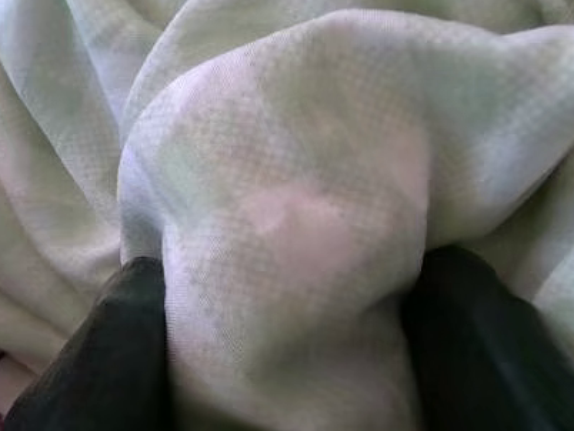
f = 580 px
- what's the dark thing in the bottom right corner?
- It looks like one of the gripper's own fingers.
- How far are the pale green checked cloth seen at (284,220) and pixel (386,293) from each other?
- around 1.7 centimetres
- which one closer to camera, pixel (386,293) or pixel (113,53)?
- pixel (386,293)
- Estimate the distance between the camera and the pale green checked cloth seen at (284,220).
- around 6.6 centimetres
- What's the distance from my viewpoint to pixel (509,177)?
- around 7.9 centimetres
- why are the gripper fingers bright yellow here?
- They aren't yellow, the fingers are black.
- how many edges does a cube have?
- 12 edges
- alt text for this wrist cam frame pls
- Close-up of a pale, softly patterned fabric bunched up between two dark gripper fingers.
